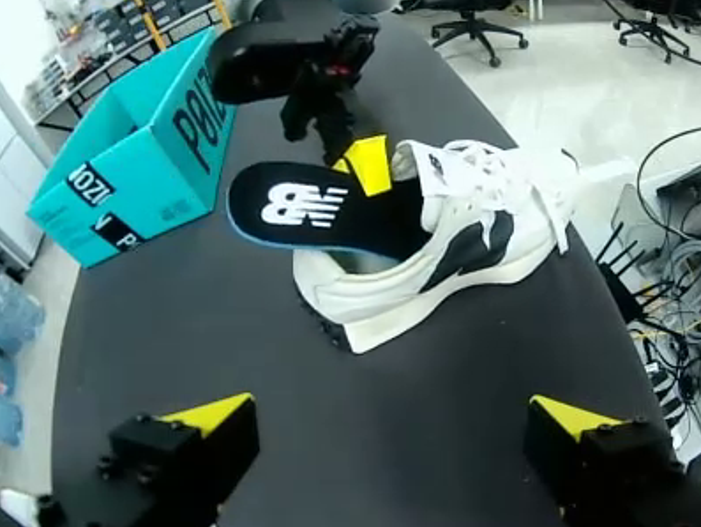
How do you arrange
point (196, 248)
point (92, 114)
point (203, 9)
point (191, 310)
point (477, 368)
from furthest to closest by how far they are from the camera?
point (203, 9) → point (92, 114) → point (196, 248) → point (191, 310) → point (477, 368)

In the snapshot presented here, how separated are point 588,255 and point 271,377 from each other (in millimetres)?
324

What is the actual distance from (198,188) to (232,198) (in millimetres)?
280

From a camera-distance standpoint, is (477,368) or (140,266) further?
(140,266)

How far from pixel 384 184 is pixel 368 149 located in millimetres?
28

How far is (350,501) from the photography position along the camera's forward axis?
0.813 ft

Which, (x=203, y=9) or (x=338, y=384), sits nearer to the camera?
(x=338, y=384)

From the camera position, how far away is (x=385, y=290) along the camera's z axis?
0.881ft

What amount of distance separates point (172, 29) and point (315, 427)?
2894 mm

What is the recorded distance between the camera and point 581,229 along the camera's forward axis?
3.720 feet

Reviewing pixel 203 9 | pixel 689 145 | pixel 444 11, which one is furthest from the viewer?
pixel 444 11

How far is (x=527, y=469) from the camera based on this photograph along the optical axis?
0.736 ft

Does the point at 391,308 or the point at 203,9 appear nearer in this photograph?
the point at 391,308

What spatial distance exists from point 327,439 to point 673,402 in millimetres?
883

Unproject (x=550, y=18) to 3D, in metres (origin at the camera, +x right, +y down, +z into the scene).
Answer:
(1.564, -2.029, 2.230)

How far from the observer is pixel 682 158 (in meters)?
1.178

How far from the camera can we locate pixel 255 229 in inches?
8.87

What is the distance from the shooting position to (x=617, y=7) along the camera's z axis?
2.234m

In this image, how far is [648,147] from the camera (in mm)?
1265

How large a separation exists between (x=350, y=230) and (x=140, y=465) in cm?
20.4

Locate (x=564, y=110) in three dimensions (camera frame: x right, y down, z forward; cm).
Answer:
(105.2, -78.2, 153.3)

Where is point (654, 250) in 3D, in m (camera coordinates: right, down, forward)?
(0.842, -0.044, 0.786)

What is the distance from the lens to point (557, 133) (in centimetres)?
145.3
